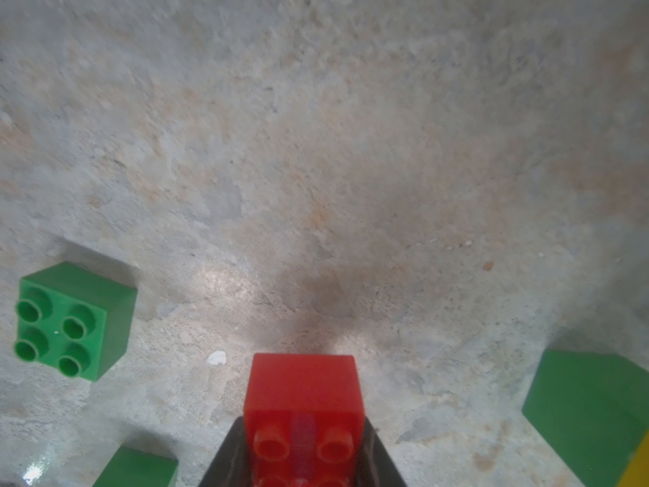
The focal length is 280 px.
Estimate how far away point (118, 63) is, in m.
0.098
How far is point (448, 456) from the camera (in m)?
0.139
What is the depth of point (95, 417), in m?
0.145
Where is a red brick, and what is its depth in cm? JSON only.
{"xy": [304, 404], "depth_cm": 7.8}
